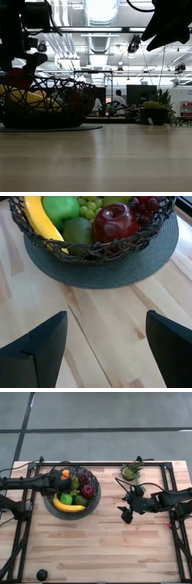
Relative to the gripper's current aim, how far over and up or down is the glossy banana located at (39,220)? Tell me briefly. I'd say 11.2 centimetres left and 6.8 centimetres up.
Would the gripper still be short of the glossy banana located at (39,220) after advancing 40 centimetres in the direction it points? no
